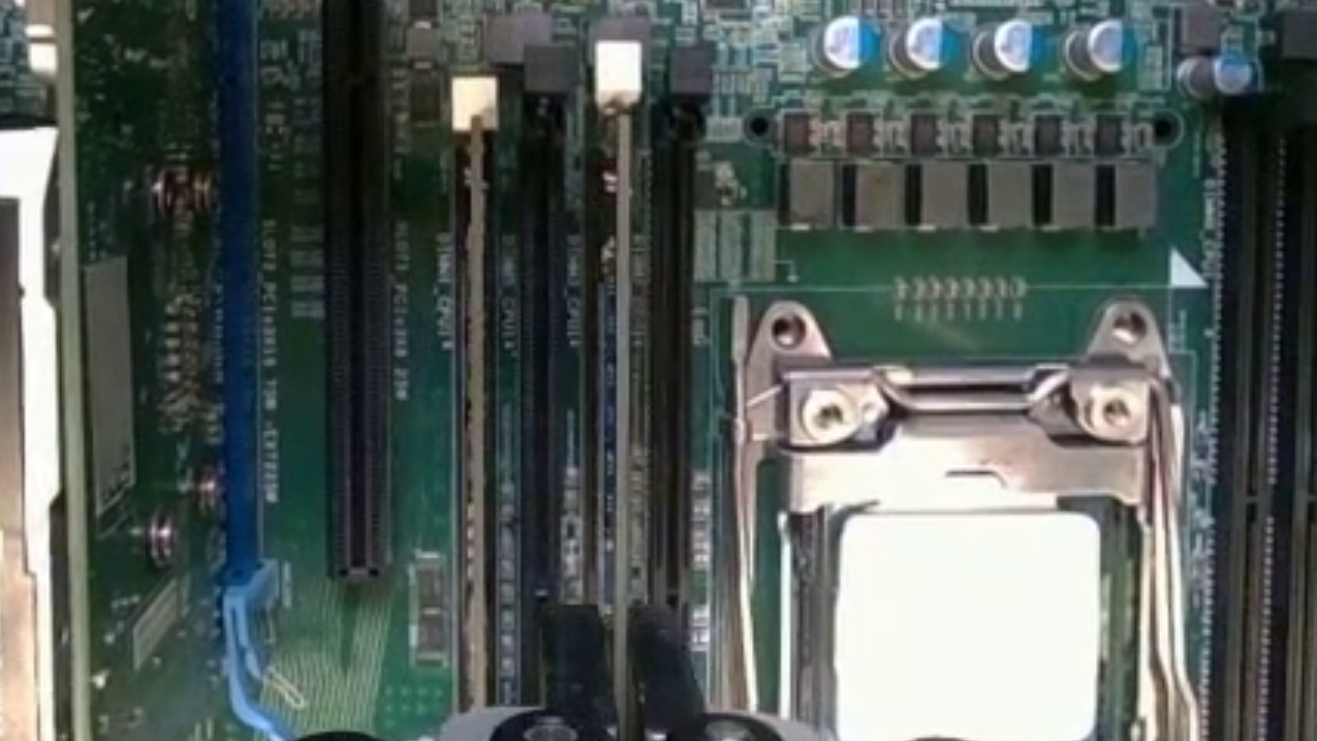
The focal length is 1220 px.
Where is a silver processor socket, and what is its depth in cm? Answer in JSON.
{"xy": [959, 565], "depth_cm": 19.0}
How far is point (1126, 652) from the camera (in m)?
0.196
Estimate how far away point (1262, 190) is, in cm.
19.3
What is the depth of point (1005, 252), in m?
0.195
